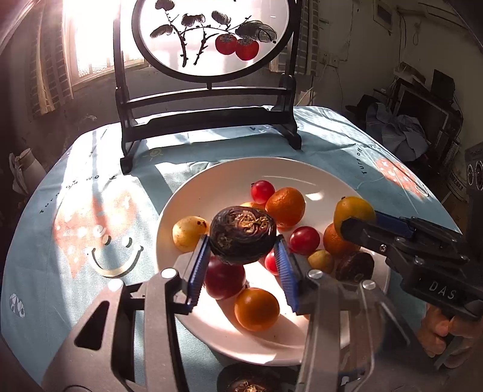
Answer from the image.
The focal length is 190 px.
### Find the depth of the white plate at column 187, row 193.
It's 21.6 cm away.

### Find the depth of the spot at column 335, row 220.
It's 13.9 cm away.

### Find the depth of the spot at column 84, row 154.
It's 32.3 cm away.

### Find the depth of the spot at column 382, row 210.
It's 23.4 cm away.

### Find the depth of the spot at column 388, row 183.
It's 28.4 cm away.

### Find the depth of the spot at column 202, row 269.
It's 9.3 cm away.

